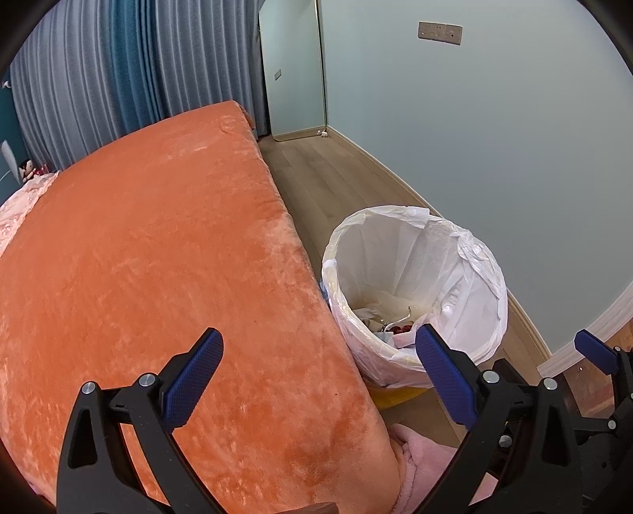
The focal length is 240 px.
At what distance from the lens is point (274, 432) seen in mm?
178

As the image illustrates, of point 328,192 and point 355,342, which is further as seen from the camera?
point 328,192

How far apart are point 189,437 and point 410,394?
1.275 ft

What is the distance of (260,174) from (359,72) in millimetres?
1268

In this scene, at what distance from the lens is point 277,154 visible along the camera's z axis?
1.660 m

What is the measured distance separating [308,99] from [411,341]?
2.029 m

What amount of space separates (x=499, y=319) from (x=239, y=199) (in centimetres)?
44.9

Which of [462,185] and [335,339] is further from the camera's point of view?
[462,185]

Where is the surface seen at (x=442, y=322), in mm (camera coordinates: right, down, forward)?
(213, 112, 366)

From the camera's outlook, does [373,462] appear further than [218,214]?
No

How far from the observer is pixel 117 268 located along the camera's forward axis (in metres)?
0.317

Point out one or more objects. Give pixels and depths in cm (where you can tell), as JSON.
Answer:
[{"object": "orange plush bed cover", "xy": [150, 257], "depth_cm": 33.2}, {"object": "mirror", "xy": [292, 67]}, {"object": "white bag", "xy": [474, 276], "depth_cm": 30.5}]

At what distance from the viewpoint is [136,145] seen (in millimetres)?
793

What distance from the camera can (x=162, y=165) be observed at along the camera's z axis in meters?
0.579

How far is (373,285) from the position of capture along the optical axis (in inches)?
17.51

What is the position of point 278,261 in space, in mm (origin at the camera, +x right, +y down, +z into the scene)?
(-54, 7, 329)

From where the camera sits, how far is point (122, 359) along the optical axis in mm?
214

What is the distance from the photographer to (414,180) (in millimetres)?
1157
